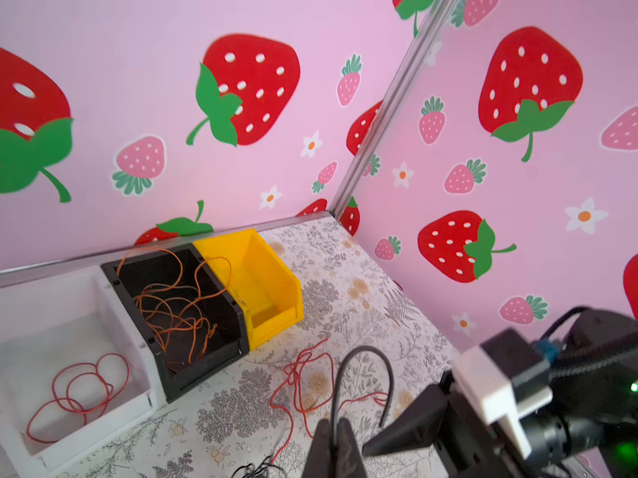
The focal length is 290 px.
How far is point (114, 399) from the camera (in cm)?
34.7
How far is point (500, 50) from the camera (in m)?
0.574
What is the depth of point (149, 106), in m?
0.389
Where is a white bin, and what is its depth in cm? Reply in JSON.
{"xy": [37, 326], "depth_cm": 34.9}
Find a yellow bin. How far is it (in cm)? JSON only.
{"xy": [265, 289], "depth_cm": 55.8}
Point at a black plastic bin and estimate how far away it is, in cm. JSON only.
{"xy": [154, 268], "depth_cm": 41.8}
